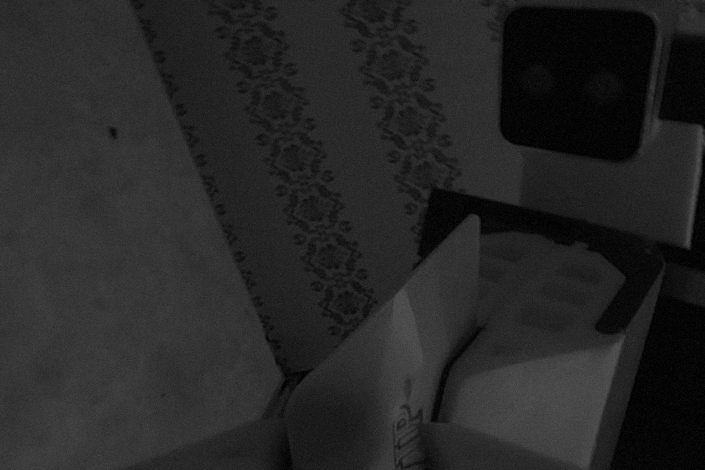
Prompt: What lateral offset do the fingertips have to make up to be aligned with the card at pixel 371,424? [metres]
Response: right 0.002 m

